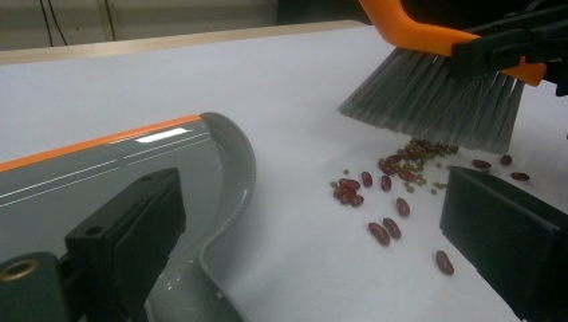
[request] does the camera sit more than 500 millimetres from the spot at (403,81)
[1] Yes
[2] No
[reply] 2
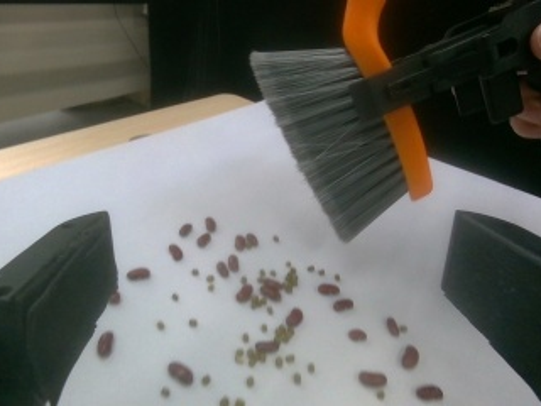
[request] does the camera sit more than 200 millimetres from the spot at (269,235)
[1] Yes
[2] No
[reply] 1
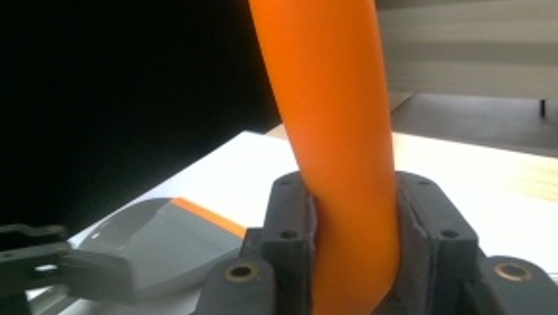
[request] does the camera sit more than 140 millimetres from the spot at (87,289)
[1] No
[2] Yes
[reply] 2
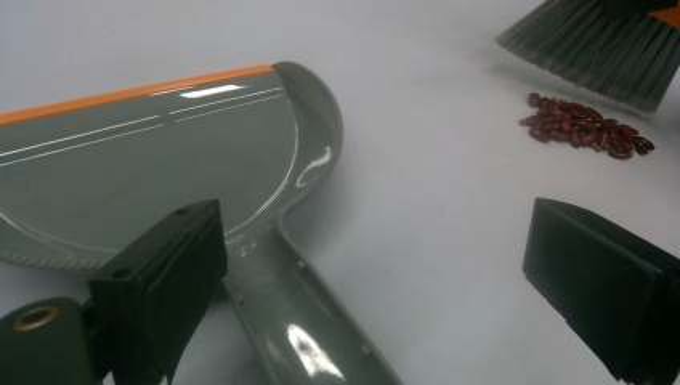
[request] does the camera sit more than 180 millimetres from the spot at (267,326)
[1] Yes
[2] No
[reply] 2
